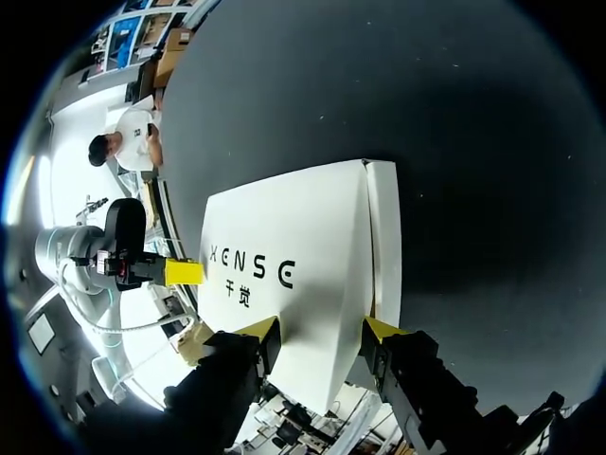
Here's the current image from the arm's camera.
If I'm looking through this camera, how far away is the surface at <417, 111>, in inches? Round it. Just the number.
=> 4
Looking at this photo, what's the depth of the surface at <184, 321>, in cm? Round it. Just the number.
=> 244
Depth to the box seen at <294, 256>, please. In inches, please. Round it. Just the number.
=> 4
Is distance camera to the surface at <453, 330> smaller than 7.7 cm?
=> No
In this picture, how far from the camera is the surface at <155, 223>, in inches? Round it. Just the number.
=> 41
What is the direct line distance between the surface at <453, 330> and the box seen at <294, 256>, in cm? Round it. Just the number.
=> 14
